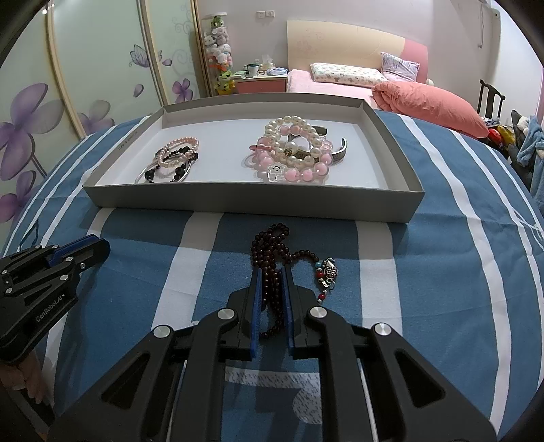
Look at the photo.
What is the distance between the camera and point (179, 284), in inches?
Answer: 5.0 in
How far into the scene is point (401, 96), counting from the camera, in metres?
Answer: 0.782 m
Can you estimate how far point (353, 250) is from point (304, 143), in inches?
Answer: 5.4 in
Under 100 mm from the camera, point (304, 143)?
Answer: No
